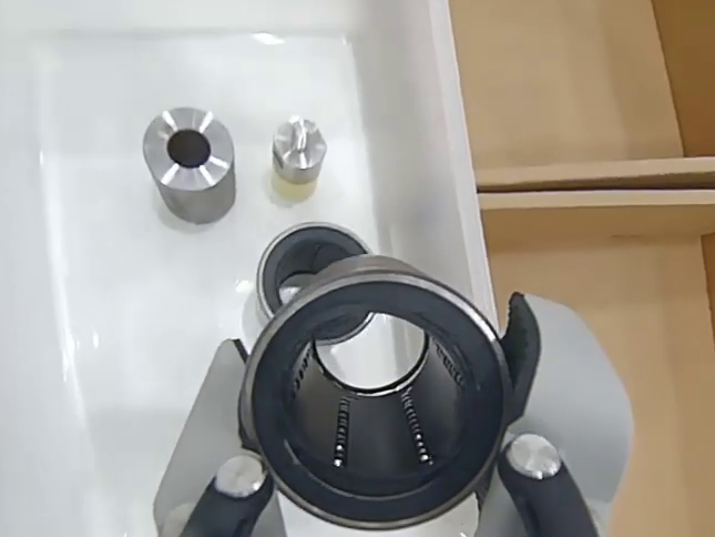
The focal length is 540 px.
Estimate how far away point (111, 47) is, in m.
0.27
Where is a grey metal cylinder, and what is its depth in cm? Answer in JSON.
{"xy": [187, 150], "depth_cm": 23.6}
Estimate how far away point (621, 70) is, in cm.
34.8
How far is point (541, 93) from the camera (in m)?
0.33
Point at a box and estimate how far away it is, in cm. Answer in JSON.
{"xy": [665, 93], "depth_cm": 35.5}
